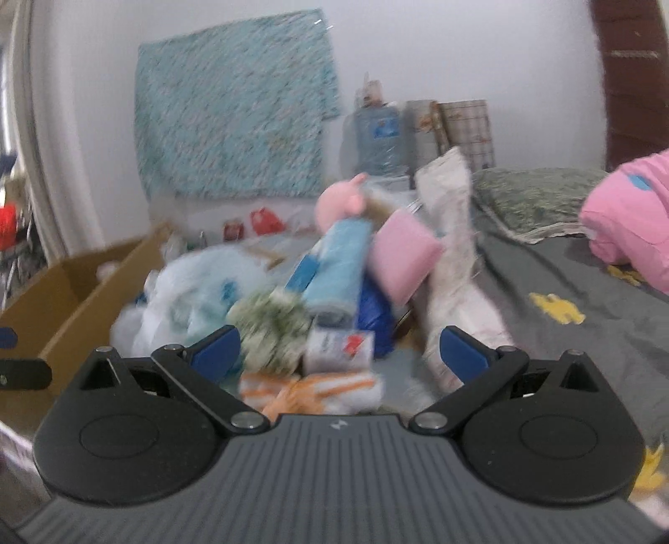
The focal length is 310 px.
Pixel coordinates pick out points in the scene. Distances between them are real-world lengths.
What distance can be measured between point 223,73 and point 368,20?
95.3cm

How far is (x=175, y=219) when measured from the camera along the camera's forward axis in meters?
1.942

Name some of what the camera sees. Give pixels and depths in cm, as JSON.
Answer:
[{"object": "orange striped cloth", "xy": [318, 387], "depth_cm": 24.8}]

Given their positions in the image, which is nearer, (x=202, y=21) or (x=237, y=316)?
(x=237, y=316)

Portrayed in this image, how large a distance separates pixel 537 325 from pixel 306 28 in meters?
1.963

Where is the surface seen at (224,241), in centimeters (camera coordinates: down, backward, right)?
(-12.3, -203.8, -76.4)

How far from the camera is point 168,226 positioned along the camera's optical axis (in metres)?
1.928

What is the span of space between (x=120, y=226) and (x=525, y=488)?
6.671ft

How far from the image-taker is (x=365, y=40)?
1.540 meters

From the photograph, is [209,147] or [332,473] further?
[209,147]

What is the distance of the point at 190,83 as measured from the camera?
1587 mm

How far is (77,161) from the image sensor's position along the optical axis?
46.65 inches

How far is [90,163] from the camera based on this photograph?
1263 millimetres

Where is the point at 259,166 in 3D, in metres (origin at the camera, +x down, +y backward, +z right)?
(-0.579, -1.850, -0.479)

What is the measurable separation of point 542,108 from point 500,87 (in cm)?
38.8

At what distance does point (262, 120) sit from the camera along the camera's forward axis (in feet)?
5.697

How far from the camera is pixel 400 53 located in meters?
1.569

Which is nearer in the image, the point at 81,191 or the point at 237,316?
the point at 237,316
